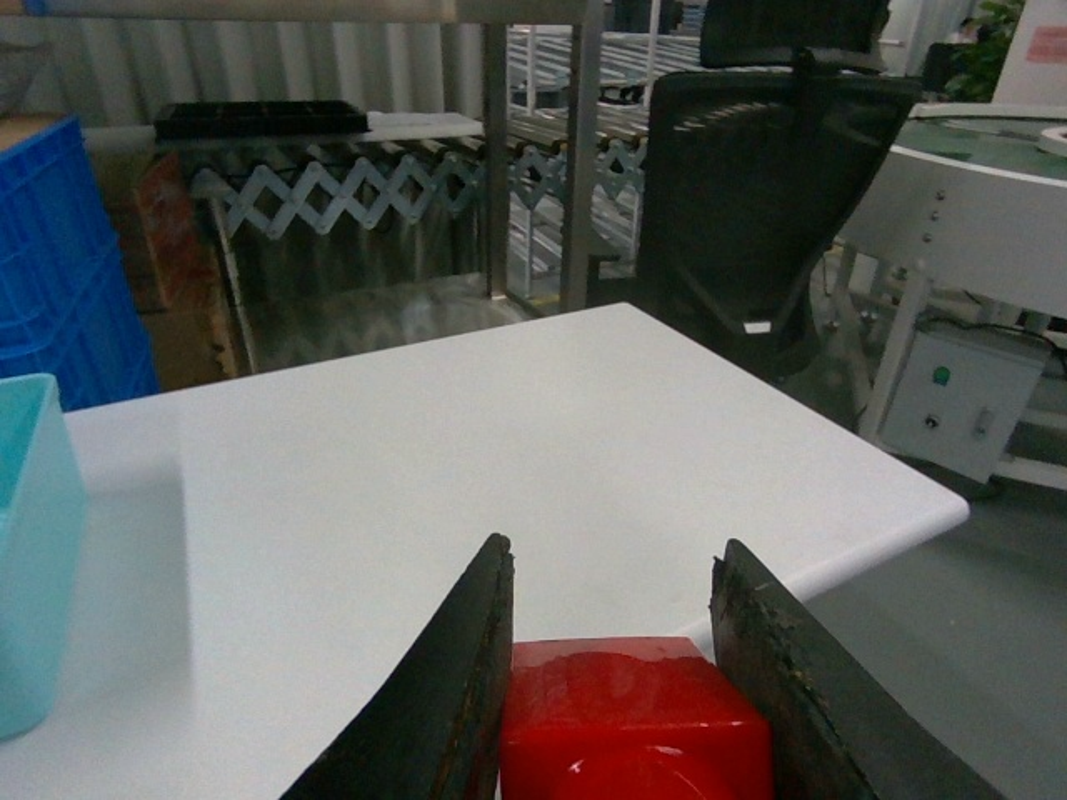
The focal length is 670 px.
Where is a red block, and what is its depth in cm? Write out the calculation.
Pixel: (634, 725)
Opposite edges: (504, 719), (764, 719)
Size in the image = 764 - 504 = 260 px
True size ≈ 3.1 cm
Distance = focal length · true size / size in the image = 670 · 3.1 / 260 = 8.0 cm
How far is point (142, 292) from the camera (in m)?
1.066
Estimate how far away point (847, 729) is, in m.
0.065
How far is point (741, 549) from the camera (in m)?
0.091
